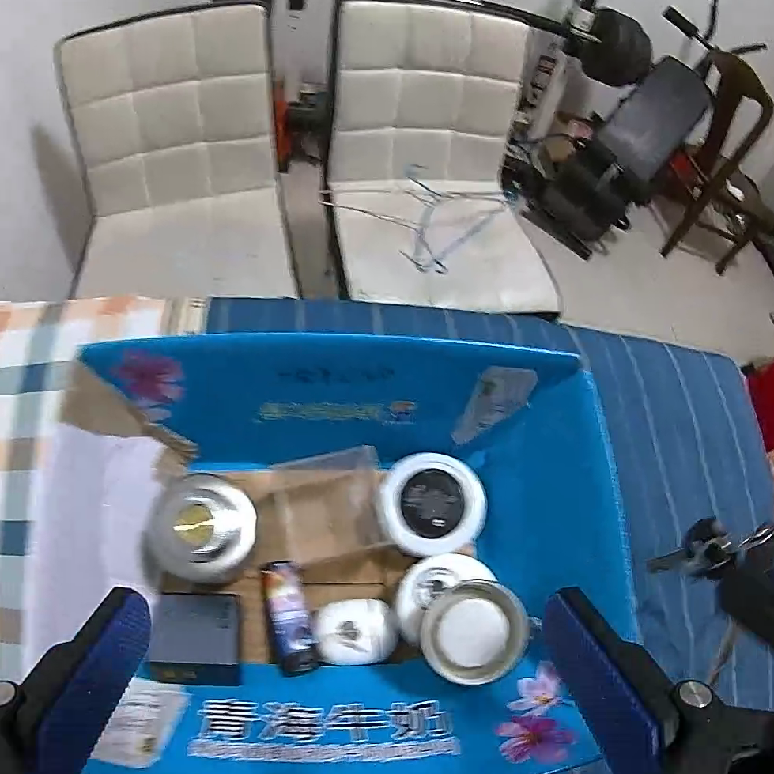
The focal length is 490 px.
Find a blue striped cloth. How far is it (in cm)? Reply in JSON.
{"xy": [711, 455], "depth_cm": 39.5}
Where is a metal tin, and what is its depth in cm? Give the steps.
Position in the image: (201, 530)
Edge pixels: (177, 578), (226, 481)
Apparent size = √((226 - 177)² + (578 - 481)²) = 109 px
Actual size ≈ 6.7 cm
Depth = focal length × actual size / apparent size = 490 × 6.7 / 109 = 30.1 cm
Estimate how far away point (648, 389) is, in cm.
41.4
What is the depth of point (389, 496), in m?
0.32
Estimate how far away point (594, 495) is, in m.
0.26
